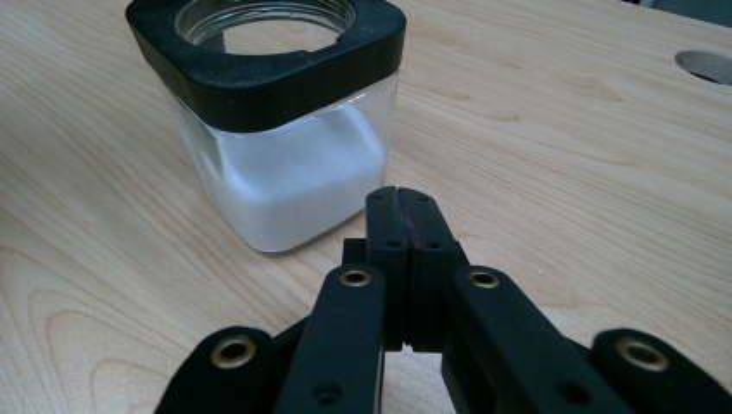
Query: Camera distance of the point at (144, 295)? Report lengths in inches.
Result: The depth of the point at (144, 295) is 5.6 inches.
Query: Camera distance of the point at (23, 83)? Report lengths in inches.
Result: The depth of the point at (23, 83) is 9.0 inches.
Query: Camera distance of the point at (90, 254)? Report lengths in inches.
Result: The depth of the point at (90, 254) is 6.0 inches.
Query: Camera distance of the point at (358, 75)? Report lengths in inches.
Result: The depth of the point at (358, 75) is 4.4 inches.
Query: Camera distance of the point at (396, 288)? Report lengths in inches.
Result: The depth of the point at (396, 288) is 3.2 inches.
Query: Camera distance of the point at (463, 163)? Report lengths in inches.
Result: The depth of the point at (463, 163) is 7.7 inches.
